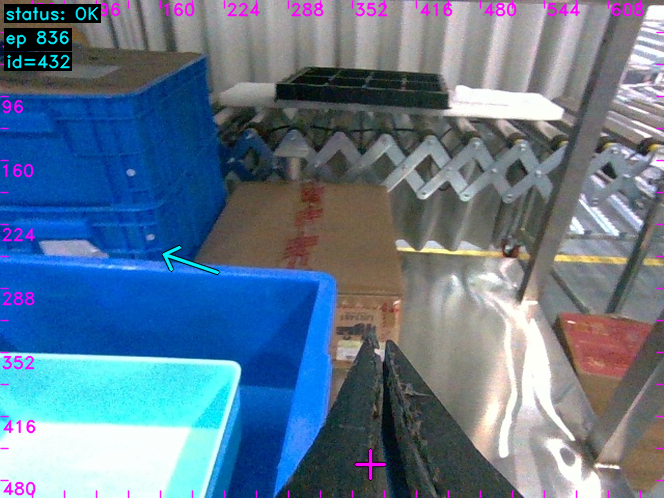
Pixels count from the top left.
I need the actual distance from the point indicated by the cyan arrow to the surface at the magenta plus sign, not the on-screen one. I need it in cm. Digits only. 65.6
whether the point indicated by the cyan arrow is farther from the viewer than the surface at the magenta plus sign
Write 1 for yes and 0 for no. 1
